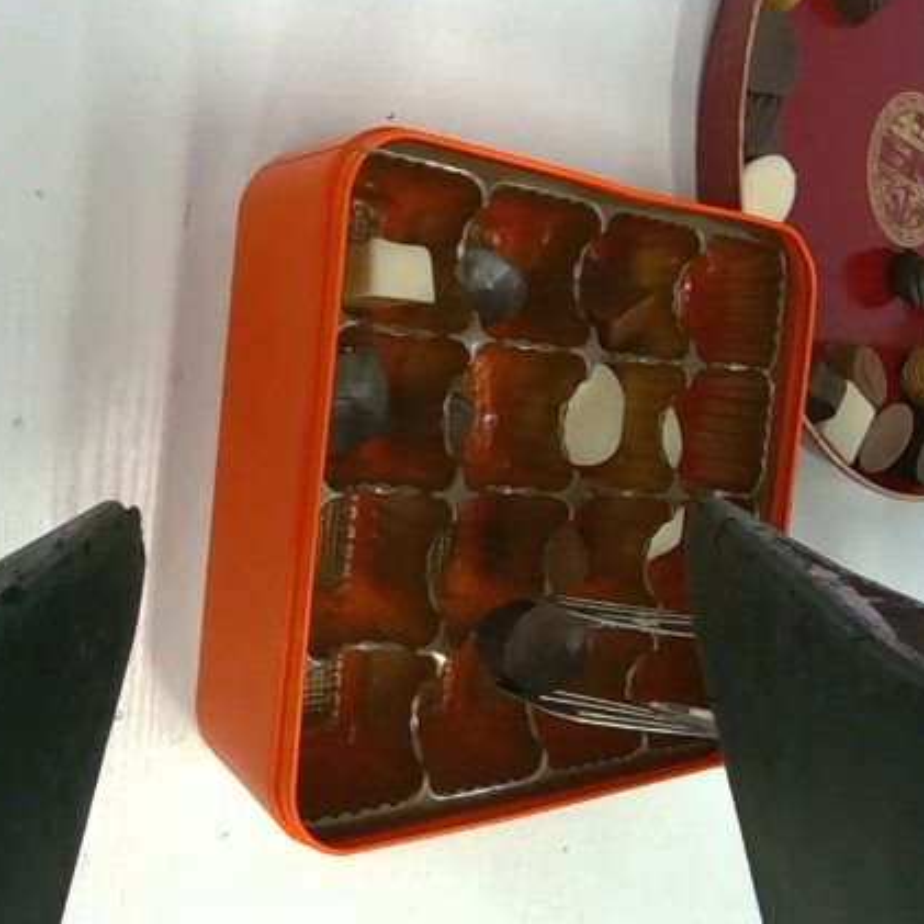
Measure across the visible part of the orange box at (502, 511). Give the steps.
True size ≈ 18.4 cm
Edge pixels: (471, 826), (537, 164)
Size in pixels = √((537 - 471)² + (826 - 164)²) = 665 px
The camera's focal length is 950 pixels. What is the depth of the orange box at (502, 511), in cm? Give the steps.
Distance from the camera = focal length · true size / size in pixels = 950 · 18.4 / 665 = 26.3 cm
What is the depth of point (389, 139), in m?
0.229
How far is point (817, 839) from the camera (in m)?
0.100
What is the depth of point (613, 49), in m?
0.338
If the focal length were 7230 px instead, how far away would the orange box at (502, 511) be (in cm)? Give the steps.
Distance from the camera = focal length · true size / size in pixels = 7230 · 18.4 / 665 = 200.0 cm
